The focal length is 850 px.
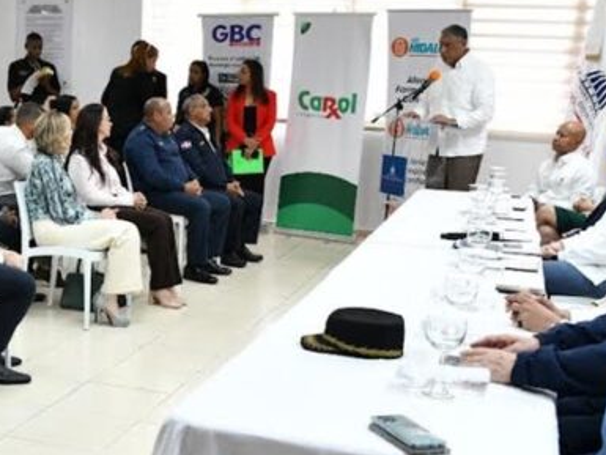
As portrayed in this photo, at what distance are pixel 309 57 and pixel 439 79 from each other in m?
1.35

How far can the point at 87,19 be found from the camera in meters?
8.54

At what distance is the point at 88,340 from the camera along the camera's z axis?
4442 millimetres

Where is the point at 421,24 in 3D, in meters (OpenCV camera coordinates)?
(0.98, -1.69, 7.19)

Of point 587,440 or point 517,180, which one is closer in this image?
point 587,440

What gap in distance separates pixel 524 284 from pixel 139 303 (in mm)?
2931

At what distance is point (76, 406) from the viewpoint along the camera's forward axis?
3.55m

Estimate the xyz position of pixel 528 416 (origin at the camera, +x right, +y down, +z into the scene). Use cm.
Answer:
(45, 38, 174)

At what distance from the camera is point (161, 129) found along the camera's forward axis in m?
5.70

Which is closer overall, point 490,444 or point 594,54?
point 490,444

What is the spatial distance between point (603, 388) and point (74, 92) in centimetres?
762

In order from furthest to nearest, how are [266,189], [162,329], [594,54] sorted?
[266,189], [594,54], [162,329]

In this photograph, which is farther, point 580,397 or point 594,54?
point 594,54

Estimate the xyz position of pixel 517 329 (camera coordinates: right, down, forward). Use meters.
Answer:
(0.59, 0.28, 2.40)

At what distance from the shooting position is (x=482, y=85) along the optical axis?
21.3ft

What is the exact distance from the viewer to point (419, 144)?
24.1 feet

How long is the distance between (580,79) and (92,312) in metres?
4.28

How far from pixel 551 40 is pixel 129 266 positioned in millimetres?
4622

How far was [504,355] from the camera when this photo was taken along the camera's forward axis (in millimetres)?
1969

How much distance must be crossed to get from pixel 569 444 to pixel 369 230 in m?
5.96

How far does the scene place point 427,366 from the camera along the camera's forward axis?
1.89 metres

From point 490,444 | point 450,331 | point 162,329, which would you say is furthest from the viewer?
point 162,329

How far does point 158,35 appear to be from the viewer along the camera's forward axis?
8.55 meters
